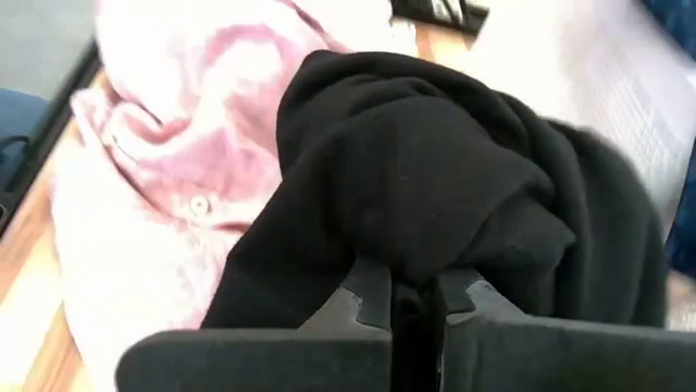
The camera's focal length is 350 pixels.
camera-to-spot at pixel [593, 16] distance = 27.6 centimeters
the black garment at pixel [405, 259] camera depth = 8.6 centimeters
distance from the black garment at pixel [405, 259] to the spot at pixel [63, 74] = 43.2 centimeters
